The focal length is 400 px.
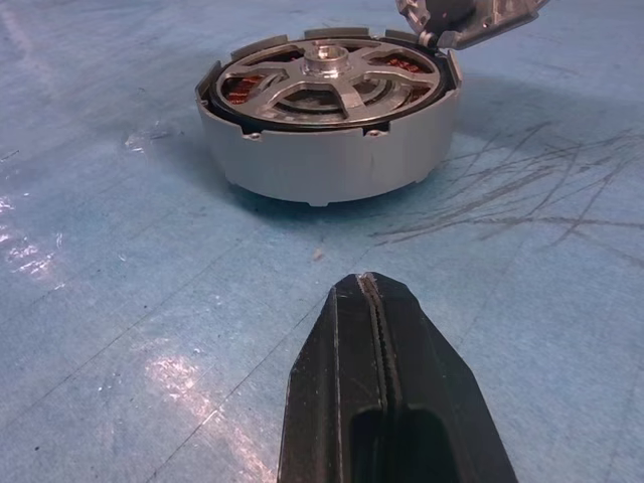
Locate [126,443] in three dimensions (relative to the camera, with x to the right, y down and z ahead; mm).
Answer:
(-45, 47, 94)

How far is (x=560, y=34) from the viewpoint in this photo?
24.1cm

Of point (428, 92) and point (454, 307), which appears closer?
point (454, 307)

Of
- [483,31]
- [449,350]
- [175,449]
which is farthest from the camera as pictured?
[483,31]

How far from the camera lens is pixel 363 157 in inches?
4.67

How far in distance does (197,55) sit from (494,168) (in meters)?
0.213

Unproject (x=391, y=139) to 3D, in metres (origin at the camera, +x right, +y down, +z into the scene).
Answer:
(0.022, -0.031, 0.117)

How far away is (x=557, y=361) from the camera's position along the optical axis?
3.82 inches

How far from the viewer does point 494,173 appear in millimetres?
150

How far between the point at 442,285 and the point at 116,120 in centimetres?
18.7

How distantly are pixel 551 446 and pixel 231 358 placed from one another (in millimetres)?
78

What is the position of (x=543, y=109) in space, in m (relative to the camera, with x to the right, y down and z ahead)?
(0.104, -0.062, 0.180)

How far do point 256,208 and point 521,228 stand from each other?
0.092 metres

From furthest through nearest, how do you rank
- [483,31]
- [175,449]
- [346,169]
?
[483,31] → [346,169] → [175,449]

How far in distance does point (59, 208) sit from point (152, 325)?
79 mm

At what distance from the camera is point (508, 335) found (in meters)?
0.103

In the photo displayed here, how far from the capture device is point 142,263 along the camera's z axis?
0.134 meters

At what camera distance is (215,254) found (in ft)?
0.441

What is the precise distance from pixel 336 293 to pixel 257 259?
0.173 feet

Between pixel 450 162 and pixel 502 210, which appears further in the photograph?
pixel 450 162

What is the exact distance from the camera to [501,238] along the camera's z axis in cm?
12.7

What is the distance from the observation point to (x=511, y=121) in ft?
0.575

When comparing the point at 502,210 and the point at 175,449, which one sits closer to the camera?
the point at 175,449
